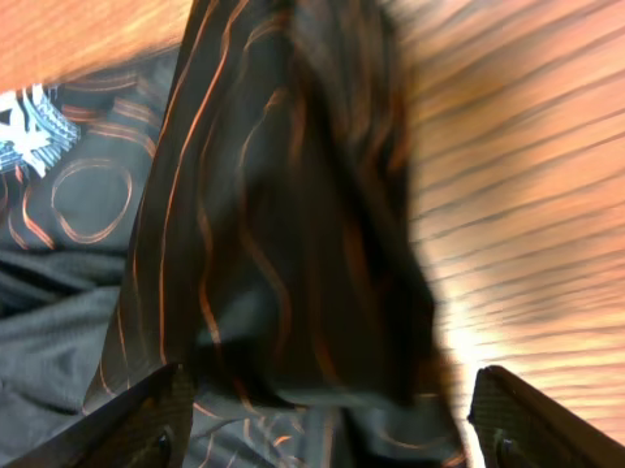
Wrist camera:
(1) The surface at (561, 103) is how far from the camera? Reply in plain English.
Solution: The surface at (561, 103) is at a depth of 126 millimetres.
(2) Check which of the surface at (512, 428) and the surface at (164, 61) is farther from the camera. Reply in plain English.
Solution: Between the surface at (512, 428) and the surface at (164, 61), the more distant from the lens is the surface at (164, 61).
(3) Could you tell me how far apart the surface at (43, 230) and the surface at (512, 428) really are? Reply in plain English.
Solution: The surface at (43, 230) and the surface at (512, 428) are 194 millimetres apart.
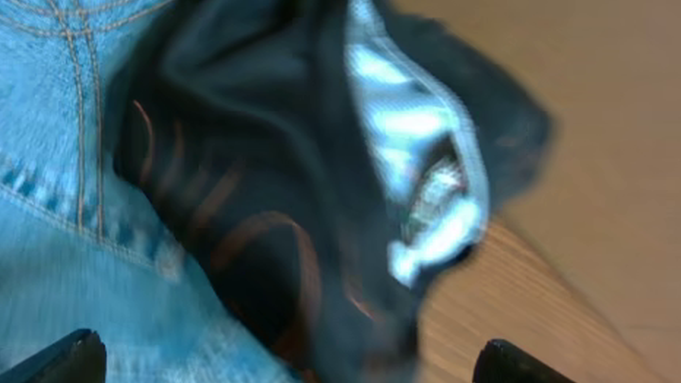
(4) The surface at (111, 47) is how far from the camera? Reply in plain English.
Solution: The surface at (111, 47) is at a depth of 165 millimetres.
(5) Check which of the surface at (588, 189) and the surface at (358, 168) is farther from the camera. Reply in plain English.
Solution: Between the surface at (588, 189) and the surface at (358, 168), the more distant from the lens is the surface at (588, 189).
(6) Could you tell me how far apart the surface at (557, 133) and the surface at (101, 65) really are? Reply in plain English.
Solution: The surface at (557, 133) and the surface at (101, 65) are 322 millimetres apart.
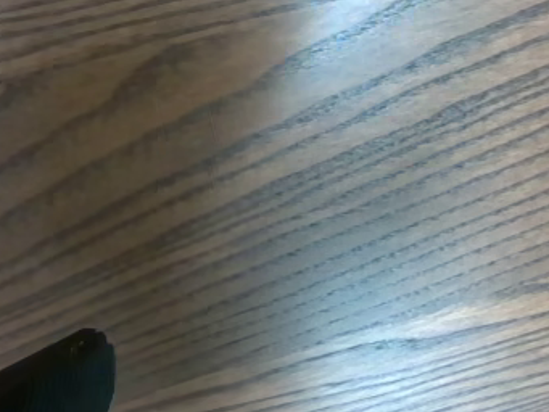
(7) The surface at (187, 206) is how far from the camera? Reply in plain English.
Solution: The surface at (187, 206) is at a depth of 184 millimetres.
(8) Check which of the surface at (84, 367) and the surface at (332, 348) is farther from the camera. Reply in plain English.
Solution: Between the surface at (84, 367) and the surface at (332, 348), the more distant from the lens is the surface at (332, 348).
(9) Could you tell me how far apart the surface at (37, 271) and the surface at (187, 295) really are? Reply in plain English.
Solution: The surface at (37, 271) and the surface at (187, 295) are 49 millimetres apart.
